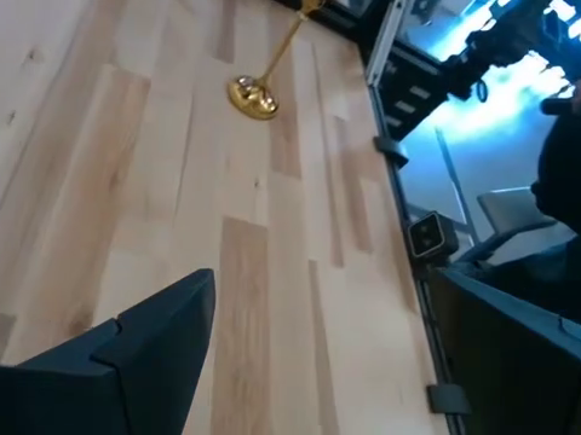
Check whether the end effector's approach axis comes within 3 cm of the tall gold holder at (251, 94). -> Nope.
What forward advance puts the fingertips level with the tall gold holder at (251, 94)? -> 40.3 cm.
